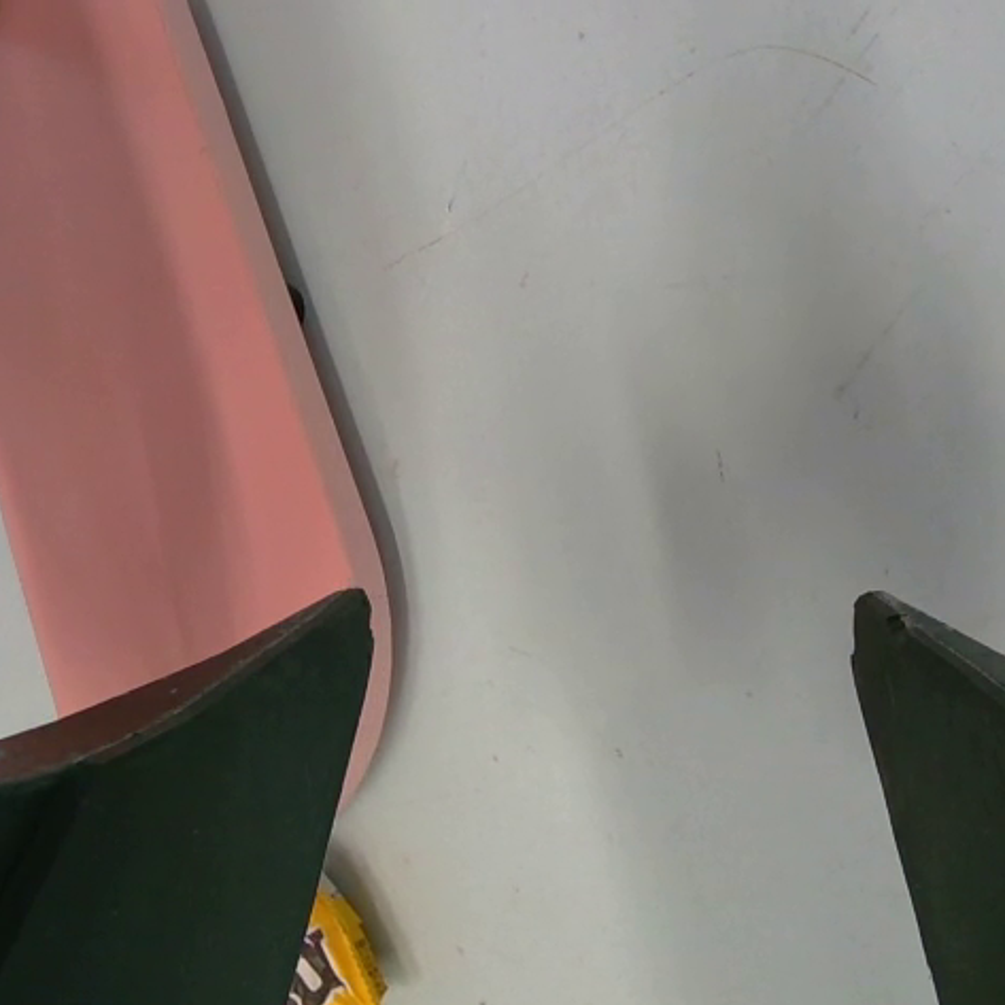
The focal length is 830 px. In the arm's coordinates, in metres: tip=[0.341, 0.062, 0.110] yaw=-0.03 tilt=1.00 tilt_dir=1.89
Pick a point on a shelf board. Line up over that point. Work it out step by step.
Shelf board: pixel (139, 383)
Where the gripper would land: (767, 583)
Offset right in the image: about -0.230 m
Offset up in the image: about 0.070 m
Image right, in the arm's axes = (cos(yaw), sin(yaw)) = (cos(-0.03), sin(-0.03)) = (1.000, -0.030)
Image up, in the arm's axes = (-sin(yaw), cos(yaw)) = (0.030, 1.000)
Move = offset right * image right + offset up * image up = -0.230 * (1.000, -0.030) + 0.070 * (0.030, 1.000) = (-0.228, 0.077) m
Goal = tip + move = (0.341, 0.062) + (-0.228, 0.077) = (0.113, 0.139) m
Distance to move = sqrt((-0.228)^2 + 0.077^2) = 0.241 m
Lined up already (within 0.02 m)? 0.241 >= 0.02, so no
